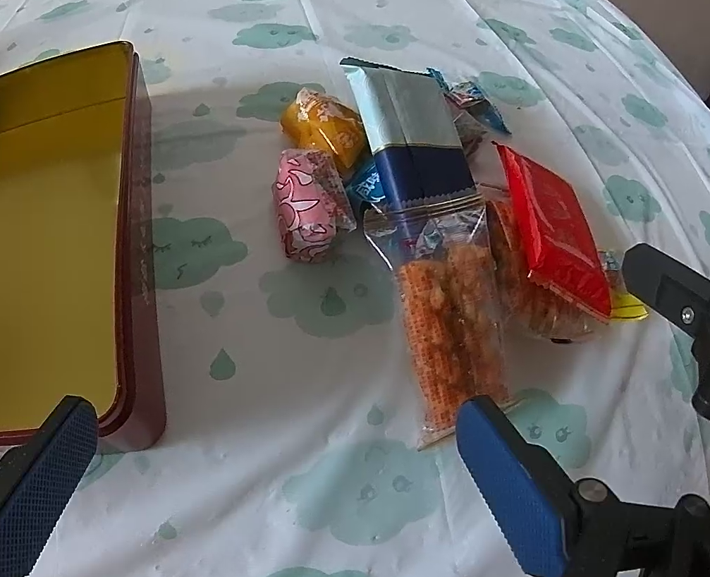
I'm trying to figure out if the surface at (x=596, y=491) or the surface at (x=453, y=310) is closer to the camera. Which? Answer in a sentence. Answer: The surface at (x=596, y=491) sits closer.
If you stretched a string from the surface at (x=596, y=491) straight to the surface at (x=493, y=329), how long would it be? Roughly is fine. Answer in a sentence. Answer: My estimate is 107mm.
Report the depth value at the surface at (x=240, y=69). Roughly is fine. Tell me briefly. Answer: 281mm, roughly.
The surface at (x=302, y=468) or the surface at (x=553, y=494), farther from camera? Tell me briefly. Answer: The surface at (x=302, y=468).
In this picture, how far from the camera is the surface at (x=8, y=378)? Roughly is fine. Tell me briefly. Answer: 158mm or so.
How long would a straight line from the surface at (x=553, y=494) to the surface at (x=8, y=378) be? Roughly is fine. Tell me briefly. Answer: 222mm or so.
